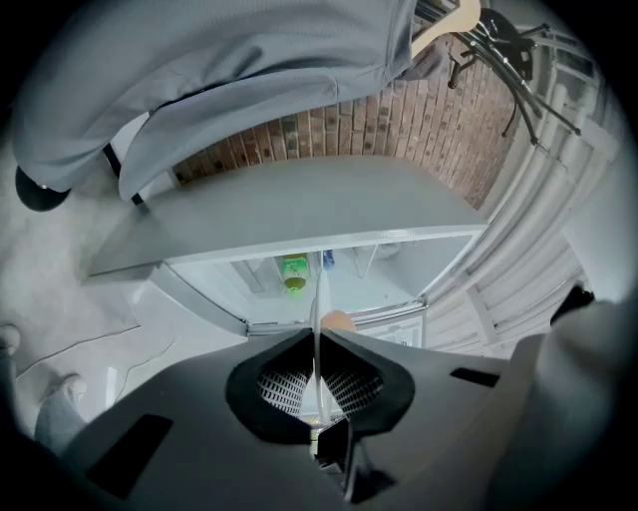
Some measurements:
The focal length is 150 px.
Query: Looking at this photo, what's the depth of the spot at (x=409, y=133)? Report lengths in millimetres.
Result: 543
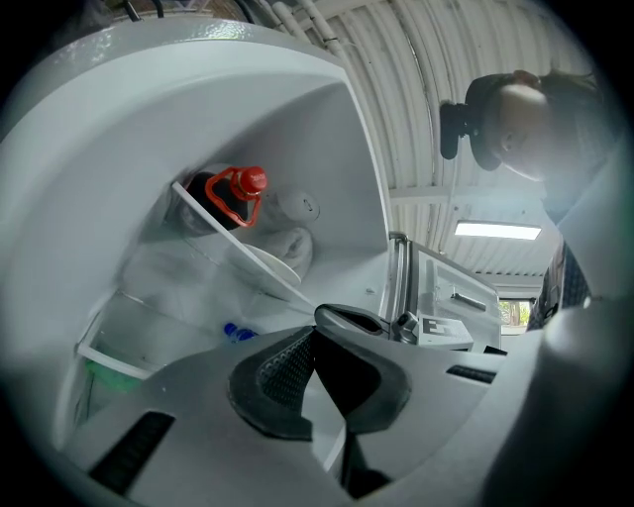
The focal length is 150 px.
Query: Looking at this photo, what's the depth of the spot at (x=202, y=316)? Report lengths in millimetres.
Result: 360
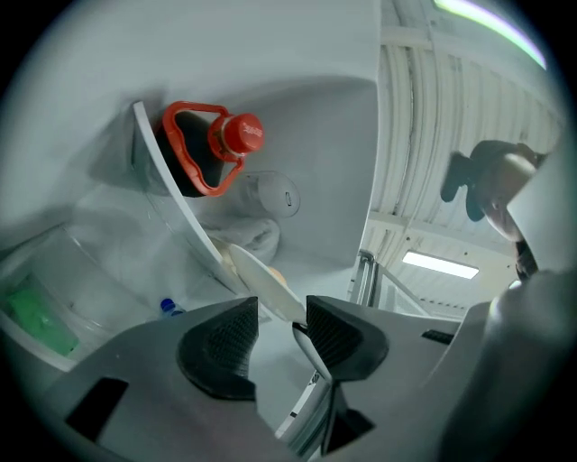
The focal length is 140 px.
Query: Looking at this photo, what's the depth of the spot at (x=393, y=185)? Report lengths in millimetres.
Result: 1320
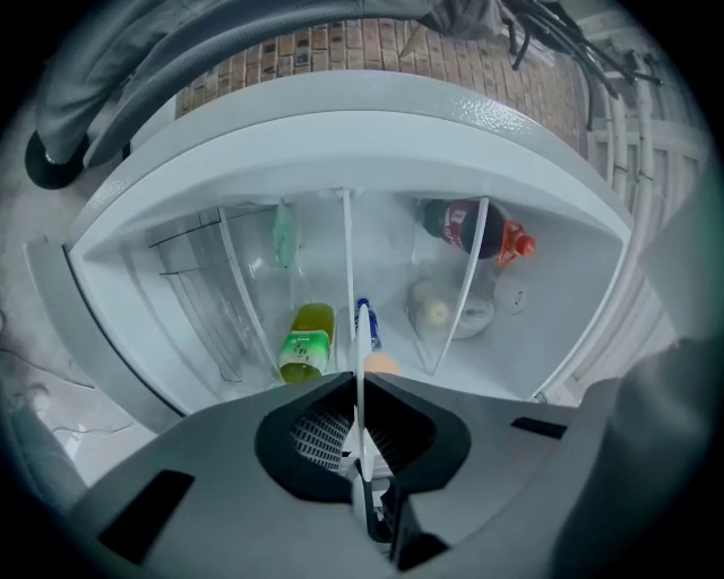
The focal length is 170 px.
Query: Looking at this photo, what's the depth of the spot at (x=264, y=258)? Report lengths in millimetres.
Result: 451
